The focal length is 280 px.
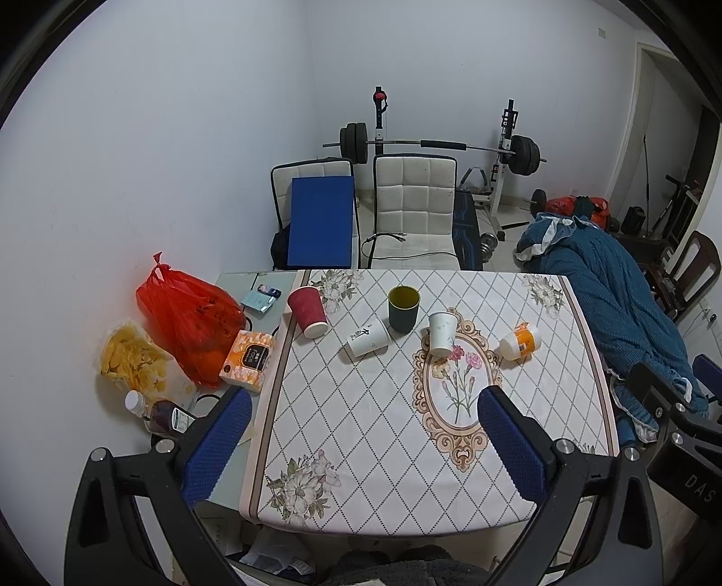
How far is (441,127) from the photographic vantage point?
5.946ft

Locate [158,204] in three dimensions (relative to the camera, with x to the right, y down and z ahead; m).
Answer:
(-0.508, -0.256, 0.518)

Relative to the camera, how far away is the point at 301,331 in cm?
69.4

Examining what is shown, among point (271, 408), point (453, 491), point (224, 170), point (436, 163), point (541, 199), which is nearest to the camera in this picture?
point (453, 491)

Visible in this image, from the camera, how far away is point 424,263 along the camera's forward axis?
1.233 metres

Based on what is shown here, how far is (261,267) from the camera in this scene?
1198 mm

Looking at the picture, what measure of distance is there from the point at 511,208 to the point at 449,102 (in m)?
1.212

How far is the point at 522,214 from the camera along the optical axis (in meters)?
2.250

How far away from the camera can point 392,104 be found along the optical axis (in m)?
1.701

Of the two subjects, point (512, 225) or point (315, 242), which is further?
point (512, 225)

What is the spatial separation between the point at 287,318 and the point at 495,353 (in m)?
0.538

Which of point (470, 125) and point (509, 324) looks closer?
point (509, 324)

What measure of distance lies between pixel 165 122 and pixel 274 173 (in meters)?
0.757

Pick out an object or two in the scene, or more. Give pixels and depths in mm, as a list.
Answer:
- patterned tablecloth (361, 428): 532 mm
- bottle (155, 409): 397 mm
- red ribbed cup (307, 312): 643 mm
- orange-and-white cup (520, 341): 553 mm
- red plastic bag (189, 322): 538 mm
- dark green cup (403, 309): 585 mm

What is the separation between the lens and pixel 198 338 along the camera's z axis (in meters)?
0.555

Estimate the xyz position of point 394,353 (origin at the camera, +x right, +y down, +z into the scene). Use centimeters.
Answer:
(7.4, 10.7, 63.7)

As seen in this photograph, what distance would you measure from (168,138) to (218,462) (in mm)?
780

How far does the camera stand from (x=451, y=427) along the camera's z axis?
1.690ft
